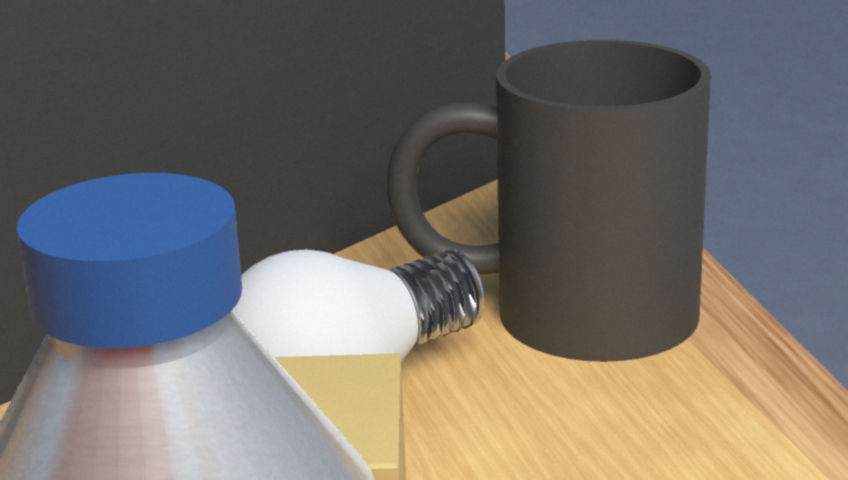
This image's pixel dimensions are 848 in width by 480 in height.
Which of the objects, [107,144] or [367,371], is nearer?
[367,371]

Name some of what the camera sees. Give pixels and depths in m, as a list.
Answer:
- mug (584,195): 0.482 m

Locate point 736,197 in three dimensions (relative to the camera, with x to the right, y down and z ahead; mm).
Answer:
(556, -76, 2788)

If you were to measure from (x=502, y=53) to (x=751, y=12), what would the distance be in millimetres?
3284

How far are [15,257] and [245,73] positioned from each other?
0.102 meters

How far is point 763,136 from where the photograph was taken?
10.005 feet

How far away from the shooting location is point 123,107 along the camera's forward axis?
49.6 centimetres

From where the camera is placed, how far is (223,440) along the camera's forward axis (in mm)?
217

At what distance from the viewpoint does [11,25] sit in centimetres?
45.9

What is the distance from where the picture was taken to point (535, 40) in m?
3.644

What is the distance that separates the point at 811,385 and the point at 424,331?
0.401 ft

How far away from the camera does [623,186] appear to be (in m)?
0.480

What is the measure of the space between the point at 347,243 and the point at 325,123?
0.167 ft

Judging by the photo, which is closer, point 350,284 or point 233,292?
point 233,292

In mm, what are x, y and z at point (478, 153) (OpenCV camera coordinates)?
(22, -35, 632)

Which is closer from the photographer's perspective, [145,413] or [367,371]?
[145,413]

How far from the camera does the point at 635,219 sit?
0.485 meters

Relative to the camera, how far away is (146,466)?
0.213 metres
